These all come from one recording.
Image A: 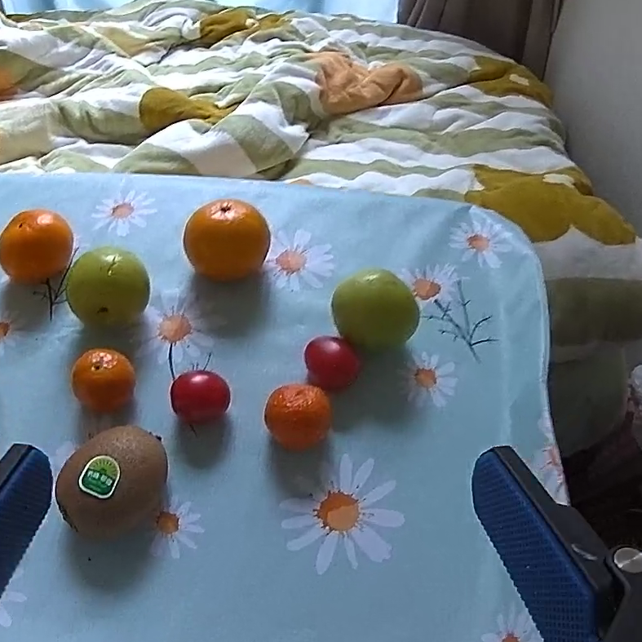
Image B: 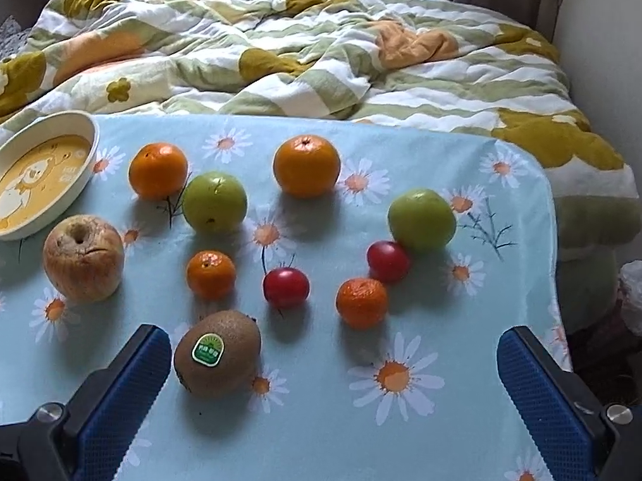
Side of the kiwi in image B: left.
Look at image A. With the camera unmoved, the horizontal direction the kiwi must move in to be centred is right.
